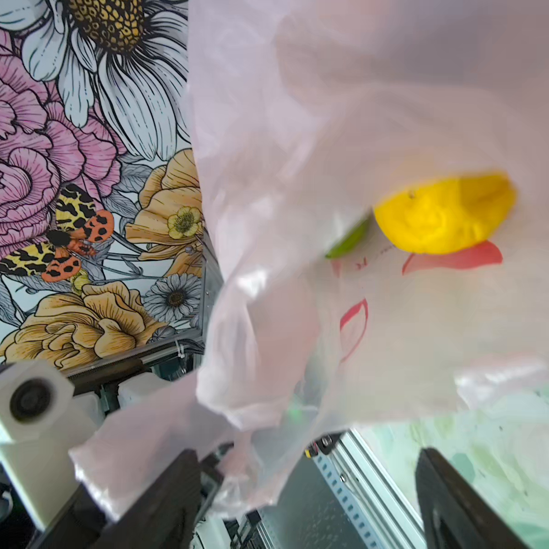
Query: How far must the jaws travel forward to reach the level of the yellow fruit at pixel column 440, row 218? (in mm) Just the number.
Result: 90
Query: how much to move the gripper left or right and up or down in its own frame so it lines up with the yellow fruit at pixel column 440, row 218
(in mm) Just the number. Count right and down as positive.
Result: (+64, -48)
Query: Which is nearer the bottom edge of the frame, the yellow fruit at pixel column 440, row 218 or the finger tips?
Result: the finger tips
